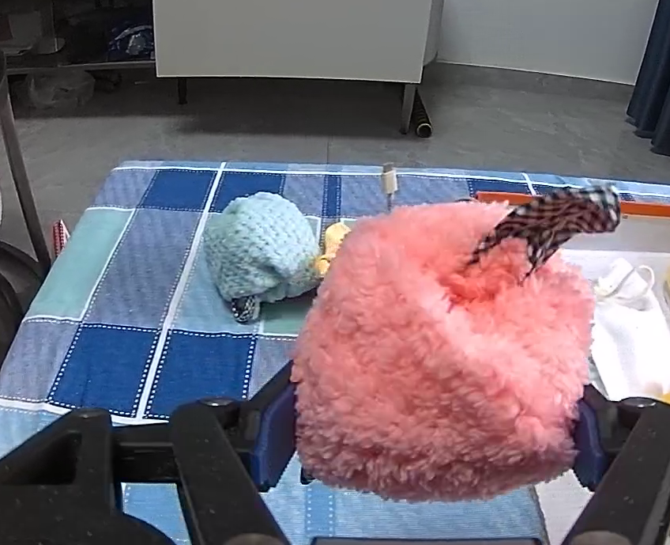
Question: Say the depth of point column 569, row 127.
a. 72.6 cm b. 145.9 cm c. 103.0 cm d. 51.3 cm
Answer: b

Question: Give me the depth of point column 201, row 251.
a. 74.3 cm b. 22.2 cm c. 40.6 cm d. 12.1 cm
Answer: c

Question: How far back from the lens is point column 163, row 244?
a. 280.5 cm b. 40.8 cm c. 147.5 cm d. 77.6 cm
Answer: b

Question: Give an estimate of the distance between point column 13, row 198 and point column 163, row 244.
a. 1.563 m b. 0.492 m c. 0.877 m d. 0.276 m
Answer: c

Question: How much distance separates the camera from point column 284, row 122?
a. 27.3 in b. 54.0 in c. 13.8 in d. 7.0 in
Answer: b

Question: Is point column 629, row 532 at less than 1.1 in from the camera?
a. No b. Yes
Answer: a

